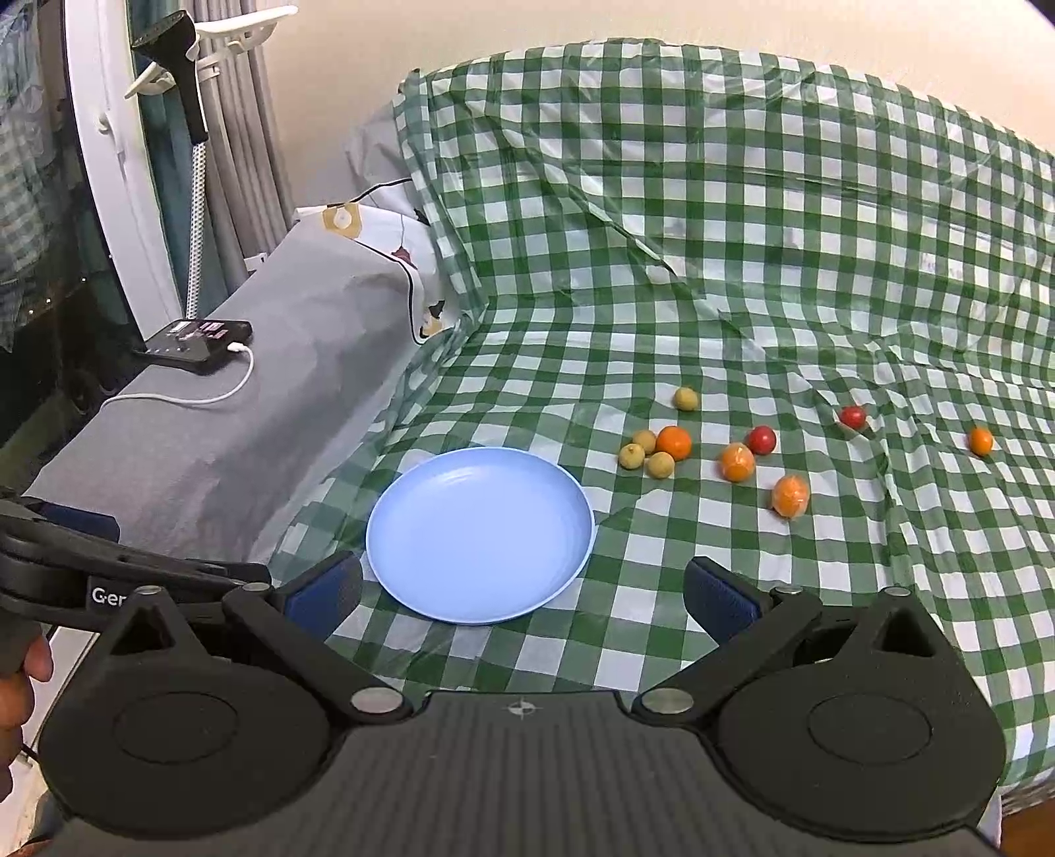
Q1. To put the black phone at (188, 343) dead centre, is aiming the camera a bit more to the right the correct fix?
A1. no

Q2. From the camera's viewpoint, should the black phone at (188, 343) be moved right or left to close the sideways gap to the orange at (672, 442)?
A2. right

